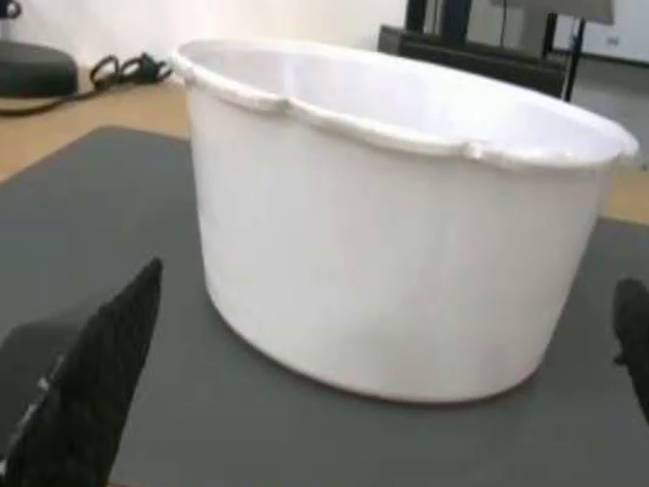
**does the bowl @ (401, 221) sit further than 50 cm away from the lens**
No.

**How far is point (266, 147) from me, looking through this camera? Report lengths in cm. Number only.**
23.7

**Determine the distance from the bowl @ (401, 221) to point (266, 147). Report lengths in cm. Number only.**
5.8

**Is point (175, 129) further away from the camera than point (523, 227)?**
Yes.

**What is the direct line distance between point (175, 129) and point (167, 469)? Report lengths in cm. Number only.**
43.9

**Tell me whether point (116, 362) is closer to the camera than point (565, 214).**
Yes.

**How far does the camera sit from point (167, 469)? Report lengths in cm. Number only.**
21.9

**Say the depth of point (329, 253). Report lengths in cm. Number only.**
24.1

